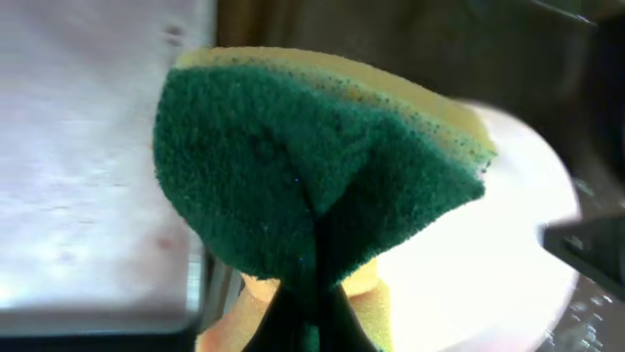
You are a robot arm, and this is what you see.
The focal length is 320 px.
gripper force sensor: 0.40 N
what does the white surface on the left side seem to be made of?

it looks like shiny metal, maybe a steel tray or sink.

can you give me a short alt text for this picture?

gripper pinching a green and yellow sponge

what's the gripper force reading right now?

0.40 N

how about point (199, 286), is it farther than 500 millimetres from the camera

nope

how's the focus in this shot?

sharp in the middle, blurry background

